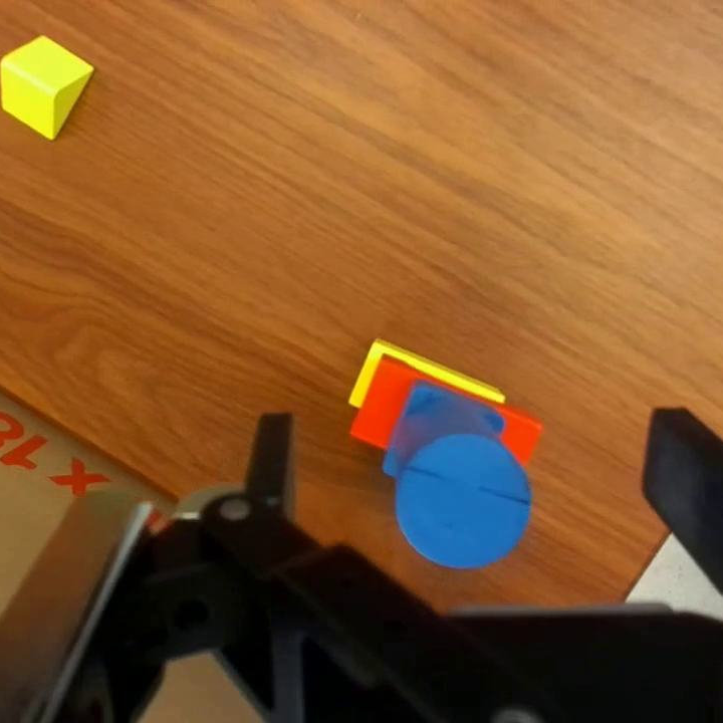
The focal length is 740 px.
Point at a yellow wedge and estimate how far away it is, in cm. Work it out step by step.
Position in the image: (42, 84)
Edges: (16, 118), (62, 46)
Apparent span = √((62 − 16)² + (118 − 46)²) = 85 px
True span ≈ 3.9 cm
Distance = focal length × true span / apparent span = 740 × 3.9 / 85 = 34.0 cm
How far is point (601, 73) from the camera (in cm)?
32.2
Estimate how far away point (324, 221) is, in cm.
33.7
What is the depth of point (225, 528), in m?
0.11
